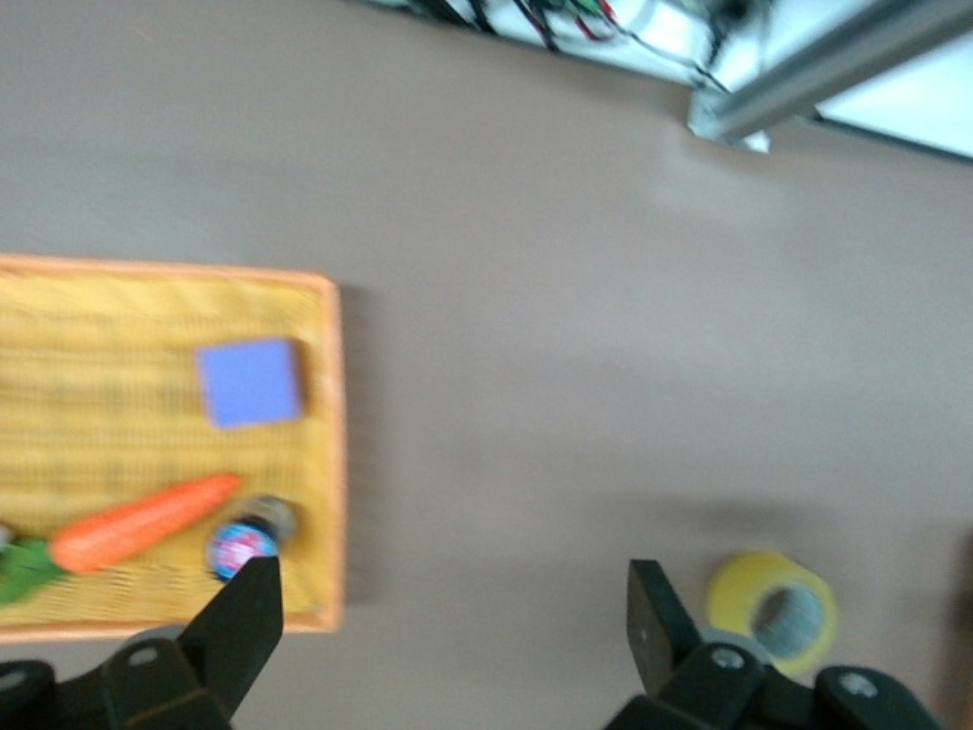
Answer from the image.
Question: how far forward along the gripper's pointing direction is the yellow tray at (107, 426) relative to the finger tips
[centimetres] No need to be exact.
Answer: Roughly 32 centimetres.

Question: Which way is the yellow tray, left or right of the gripper jaws?
Answer: For the yellow tray, it's left.

